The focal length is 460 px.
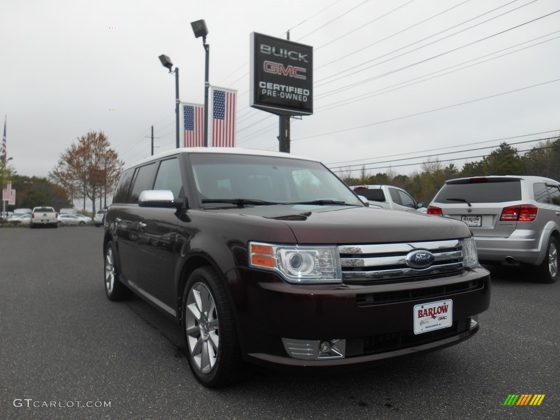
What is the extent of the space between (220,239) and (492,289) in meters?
5.11

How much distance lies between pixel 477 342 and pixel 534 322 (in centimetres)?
114

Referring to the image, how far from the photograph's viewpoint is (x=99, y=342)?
4.08 metres

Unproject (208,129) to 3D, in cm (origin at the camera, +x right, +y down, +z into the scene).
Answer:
(-261, -292, 1661)

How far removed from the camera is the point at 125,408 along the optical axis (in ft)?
9.04

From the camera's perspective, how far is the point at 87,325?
4.66m

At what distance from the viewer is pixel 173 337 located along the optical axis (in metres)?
4.21

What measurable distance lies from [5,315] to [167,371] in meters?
2.76

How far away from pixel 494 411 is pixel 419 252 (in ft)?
3.35

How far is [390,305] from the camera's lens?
102 inches

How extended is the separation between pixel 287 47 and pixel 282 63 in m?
0.84

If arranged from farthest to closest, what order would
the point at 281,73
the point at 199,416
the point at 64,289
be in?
the point at 281,73 > the point at 64,289 > the point at 199,416

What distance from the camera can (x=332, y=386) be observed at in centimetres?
305

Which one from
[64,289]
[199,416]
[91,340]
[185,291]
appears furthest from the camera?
[64,289]

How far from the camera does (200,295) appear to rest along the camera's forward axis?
3.14 meters

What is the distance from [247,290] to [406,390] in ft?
4.23

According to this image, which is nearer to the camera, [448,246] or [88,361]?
[448,246]

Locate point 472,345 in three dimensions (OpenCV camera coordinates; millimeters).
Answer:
(1646, 1164, 3924)

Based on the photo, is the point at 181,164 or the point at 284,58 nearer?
the point at 181,164

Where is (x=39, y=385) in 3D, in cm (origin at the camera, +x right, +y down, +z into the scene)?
(-162, 119, 310)

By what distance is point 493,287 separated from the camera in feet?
22.3

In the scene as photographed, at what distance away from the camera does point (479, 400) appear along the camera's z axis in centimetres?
286

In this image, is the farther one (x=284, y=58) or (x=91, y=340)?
(x=284, y=58)
